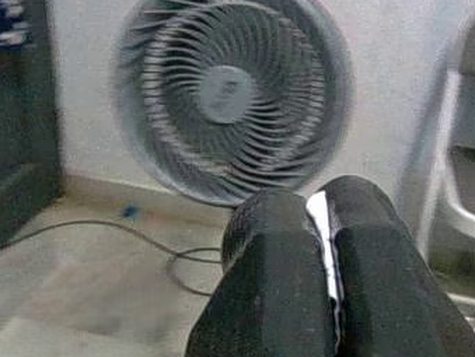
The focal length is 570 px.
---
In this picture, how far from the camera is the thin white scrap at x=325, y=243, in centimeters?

8.0 cm

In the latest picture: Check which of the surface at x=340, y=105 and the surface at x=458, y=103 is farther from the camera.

the surface at x=458, y=103

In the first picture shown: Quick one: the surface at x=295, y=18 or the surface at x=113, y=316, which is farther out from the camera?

the surface at x=113, y=316

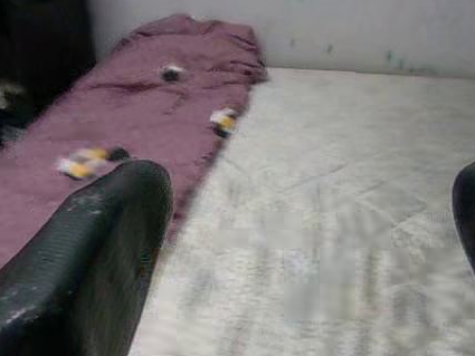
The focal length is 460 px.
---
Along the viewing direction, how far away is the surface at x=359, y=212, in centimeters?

76.6 cm

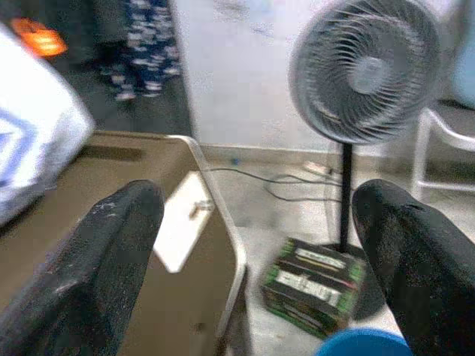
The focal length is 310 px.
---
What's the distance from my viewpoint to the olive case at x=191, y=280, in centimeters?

29.8 cm

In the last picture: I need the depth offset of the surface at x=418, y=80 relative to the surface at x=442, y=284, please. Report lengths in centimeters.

47.4 cm

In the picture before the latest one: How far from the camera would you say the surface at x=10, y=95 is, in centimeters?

128.1 cm

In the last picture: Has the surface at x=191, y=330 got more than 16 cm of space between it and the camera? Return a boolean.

true

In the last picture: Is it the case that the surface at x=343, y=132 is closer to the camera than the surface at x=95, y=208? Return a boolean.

false

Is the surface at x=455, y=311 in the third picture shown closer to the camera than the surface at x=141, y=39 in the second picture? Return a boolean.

true

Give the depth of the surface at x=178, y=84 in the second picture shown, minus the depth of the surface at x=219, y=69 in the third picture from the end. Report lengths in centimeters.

58.5 cm

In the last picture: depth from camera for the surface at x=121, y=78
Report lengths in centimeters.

89.1 cm

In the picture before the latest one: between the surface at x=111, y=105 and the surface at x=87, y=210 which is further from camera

the surface at x=111, y=105

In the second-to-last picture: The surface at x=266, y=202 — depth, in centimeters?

80.4 cm

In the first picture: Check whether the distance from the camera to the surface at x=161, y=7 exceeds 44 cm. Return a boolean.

true

